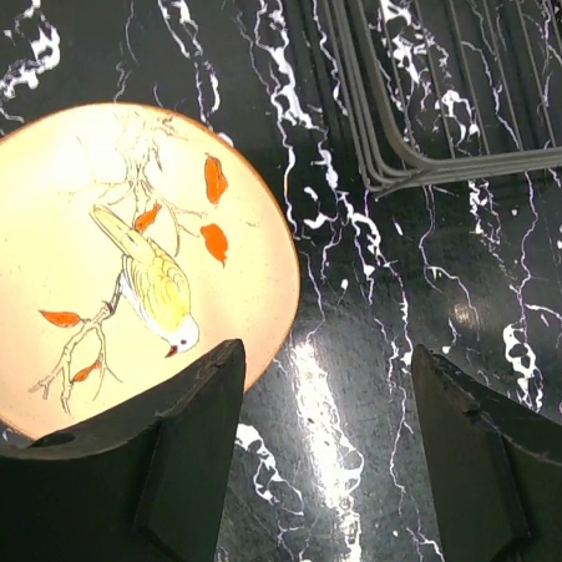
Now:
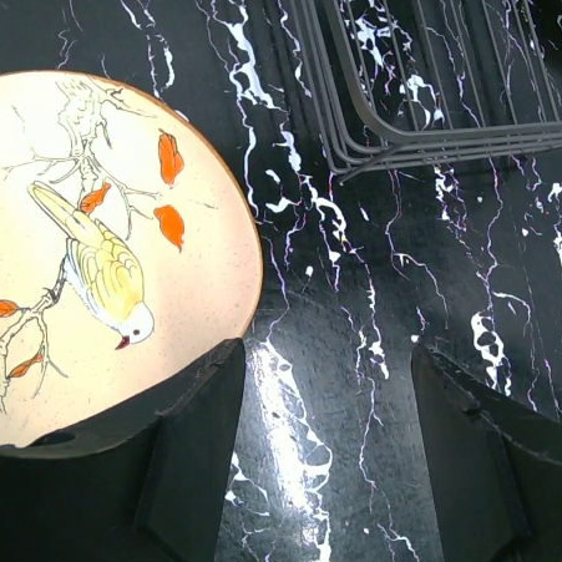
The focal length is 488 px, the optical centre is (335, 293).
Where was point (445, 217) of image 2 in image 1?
[479, 230]
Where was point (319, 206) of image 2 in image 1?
[355, 221]
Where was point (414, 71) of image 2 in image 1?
[450, 86]
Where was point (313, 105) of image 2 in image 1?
[349, 126]
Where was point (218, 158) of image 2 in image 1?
[259, 179]
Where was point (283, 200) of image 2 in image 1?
[320, 216]
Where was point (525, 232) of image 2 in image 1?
[560, 244]
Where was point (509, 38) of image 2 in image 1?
[547, 48]
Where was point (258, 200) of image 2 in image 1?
[297, 216]
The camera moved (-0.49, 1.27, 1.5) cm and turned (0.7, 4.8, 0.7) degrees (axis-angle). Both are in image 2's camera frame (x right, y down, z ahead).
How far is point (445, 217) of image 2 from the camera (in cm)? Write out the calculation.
Same point in image 1: (479, 230)
Lens distortion: small
Without the rotation = (479, 230) rotated by (-0.7, -4.8, -0.7) degrees = (435, 236)
Parallax in y = 236 − 217 = 19 px
Pixels from centre = 236 − 293 = -57 px
Depth = (focal length × move down − pixels from centre × move ahead) / parallax = (488 × 1.27 − (-57) × 1.5) / 19 = (619.76 − (-85.5)) / 19 = 705.26 / 19 = 37.1 cm
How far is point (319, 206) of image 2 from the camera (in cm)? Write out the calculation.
Same point in image 1: (355, 221)
Lens distortion: small
Without the rotation = (355, 221) rotated by (-0.7, -4.8, -0.7) degrees = (313, 227)
Parallax in y = 227 − 206 = 21 px
Pixels from centre = 227 − 293 = -66 px
Depth = (focal length × move down − pixels from centre × move ahead) / parallax = (488 × 1.27 − (-66) × 1.5) / 21 = (619.76 − (-99)) / 21 = 718.76 / 21 = 34.2 cm
